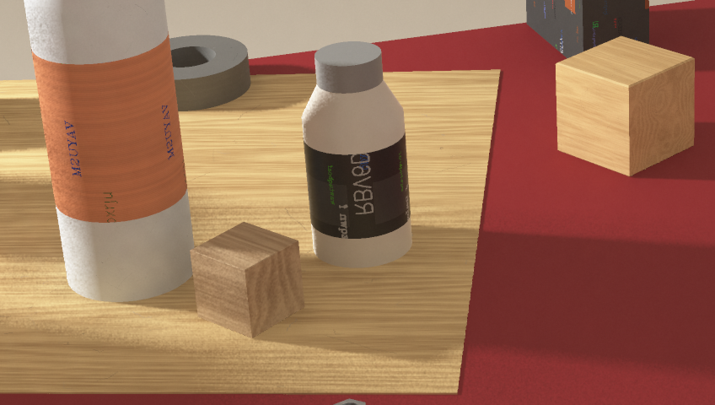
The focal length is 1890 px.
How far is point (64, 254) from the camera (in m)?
0.86
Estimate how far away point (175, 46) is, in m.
1.09
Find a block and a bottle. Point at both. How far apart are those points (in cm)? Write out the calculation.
Block: at (625, 105), depth ≈ 91.8 cm
Bottle: at (356, 160), depth ≈ 84.2 cm
Offset in the image plane ≈ 13.4 cm
Depth offset = 91.8 - 84.2 = 7.6 cm
Total distance = √(offset in the image plane² + depth offset²) = √(13.4² + 7.6²) = 15.4 cm
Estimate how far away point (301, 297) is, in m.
0.83
